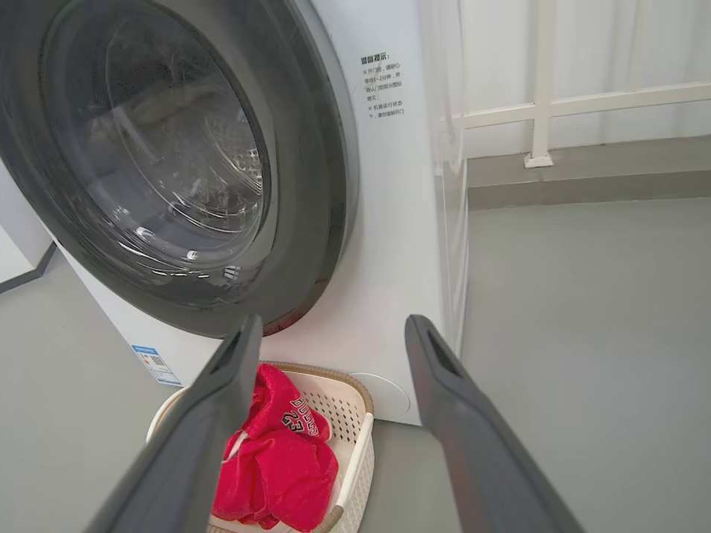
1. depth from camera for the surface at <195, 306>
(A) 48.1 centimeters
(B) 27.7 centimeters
A
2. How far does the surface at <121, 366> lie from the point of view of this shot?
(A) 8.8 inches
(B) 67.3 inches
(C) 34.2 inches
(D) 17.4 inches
C
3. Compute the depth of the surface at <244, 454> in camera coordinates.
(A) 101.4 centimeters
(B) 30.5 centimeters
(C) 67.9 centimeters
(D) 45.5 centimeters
D
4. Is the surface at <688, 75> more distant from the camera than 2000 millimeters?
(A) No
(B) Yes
A
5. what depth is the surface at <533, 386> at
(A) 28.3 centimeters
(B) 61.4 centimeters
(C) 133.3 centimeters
B
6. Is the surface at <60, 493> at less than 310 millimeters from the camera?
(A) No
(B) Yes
A
